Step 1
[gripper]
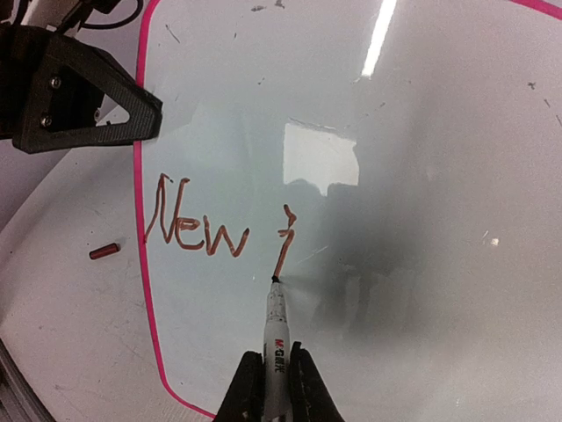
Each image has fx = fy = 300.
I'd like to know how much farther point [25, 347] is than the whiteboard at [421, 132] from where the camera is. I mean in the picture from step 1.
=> Approximately 0.170 m.
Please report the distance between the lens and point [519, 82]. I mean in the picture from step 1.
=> Approximately 0.087 m.
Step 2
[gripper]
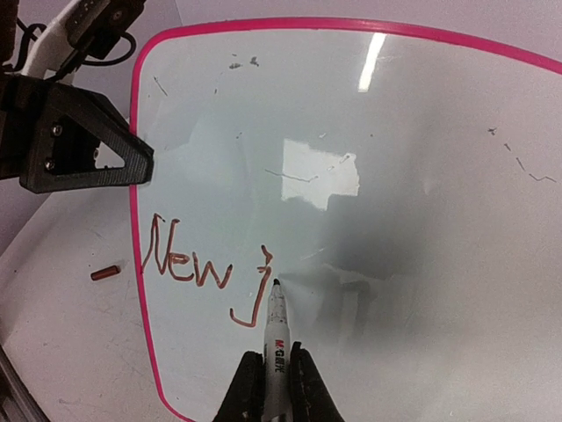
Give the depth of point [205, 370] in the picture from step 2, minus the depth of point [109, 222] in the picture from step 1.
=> -0.188 m.
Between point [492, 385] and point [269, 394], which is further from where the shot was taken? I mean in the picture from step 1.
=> Point [492, 385].
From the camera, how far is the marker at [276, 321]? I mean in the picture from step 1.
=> Approximately 0.118 m.
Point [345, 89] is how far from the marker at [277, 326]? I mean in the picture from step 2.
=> Approximately 0.102 m.
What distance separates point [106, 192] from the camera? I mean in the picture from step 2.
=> Approximately 0.467 m.
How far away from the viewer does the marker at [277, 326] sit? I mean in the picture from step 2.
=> Approximately 0.113 m.
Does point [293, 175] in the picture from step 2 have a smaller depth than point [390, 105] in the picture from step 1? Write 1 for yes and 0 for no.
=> 0
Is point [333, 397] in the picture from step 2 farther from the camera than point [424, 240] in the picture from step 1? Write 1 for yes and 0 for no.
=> 1
